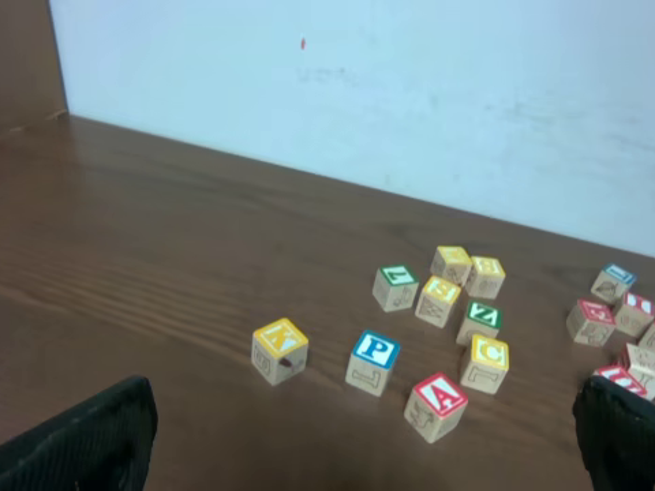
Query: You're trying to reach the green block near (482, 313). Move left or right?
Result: Right.
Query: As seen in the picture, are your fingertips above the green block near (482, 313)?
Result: No.
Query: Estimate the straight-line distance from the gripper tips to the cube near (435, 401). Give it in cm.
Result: Roughly 22.1 cm.
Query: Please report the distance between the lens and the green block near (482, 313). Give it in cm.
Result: Roughly 38.6 cm.
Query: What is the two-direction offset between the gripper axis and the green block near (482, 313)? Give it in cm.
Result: Right 10.5 cm / down 15.0 cm.
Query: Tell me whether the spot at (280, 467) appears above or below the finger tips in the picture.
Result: Below.
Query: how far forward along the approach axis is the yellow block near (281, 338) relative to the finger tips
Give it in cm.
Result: Roughly 18.8 cm.
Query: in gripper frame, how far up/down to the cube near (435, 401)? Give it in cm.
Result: Down 15.3 cm.
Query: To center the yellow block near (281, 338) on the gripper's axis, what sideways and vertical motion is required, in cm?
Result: Left 5.8 cm / down 12.9 cm.
